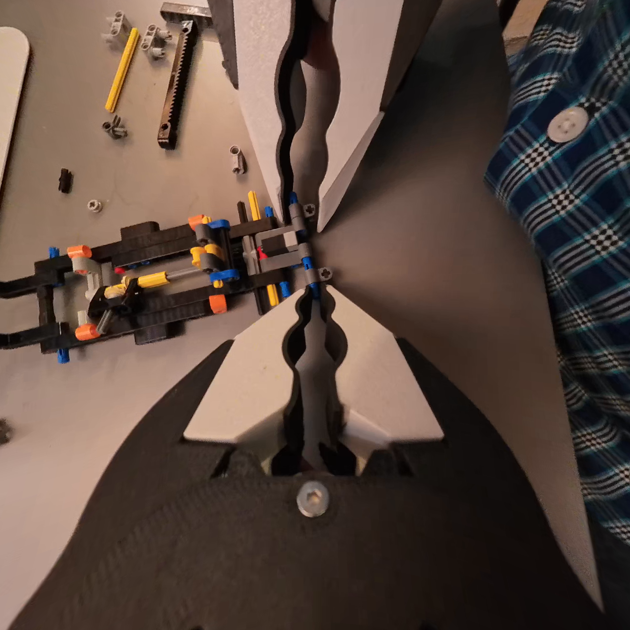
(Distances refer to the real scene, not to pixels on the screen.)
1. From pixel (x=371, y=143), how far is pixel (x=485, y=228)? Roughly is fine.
3 in.
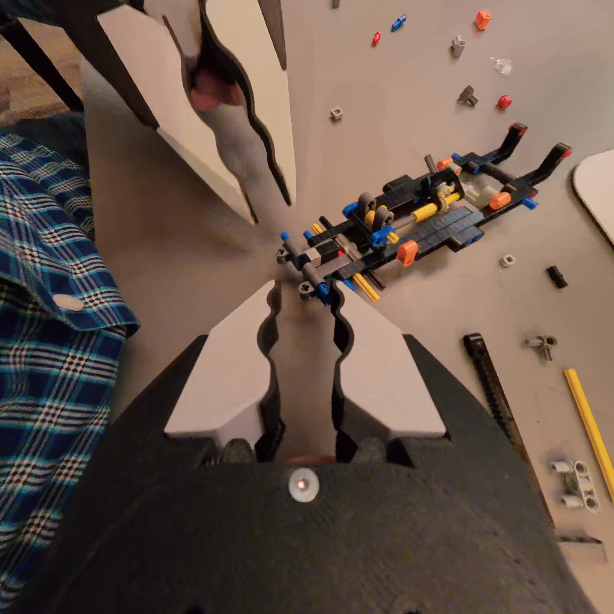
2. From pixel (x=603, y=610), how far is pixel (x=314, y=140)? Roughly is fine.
13 in.
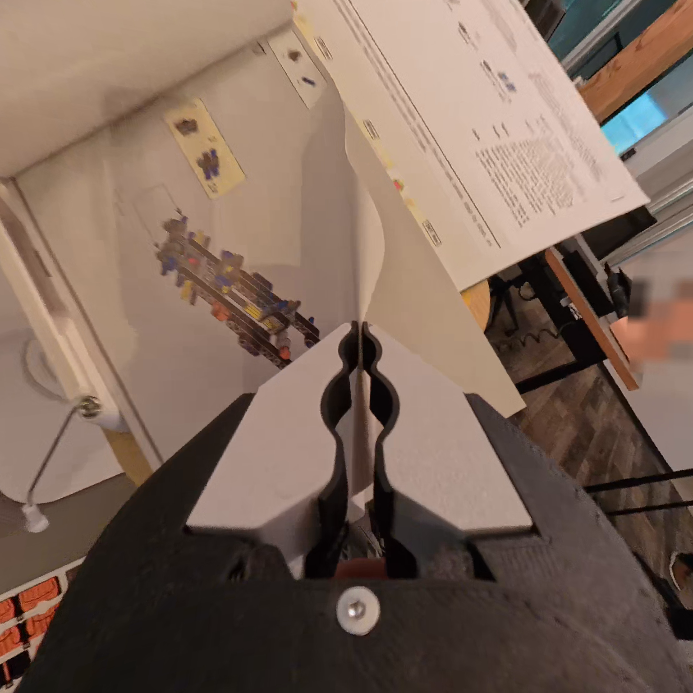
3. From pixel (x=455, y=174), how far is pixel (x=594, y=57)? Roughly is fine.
172 in.
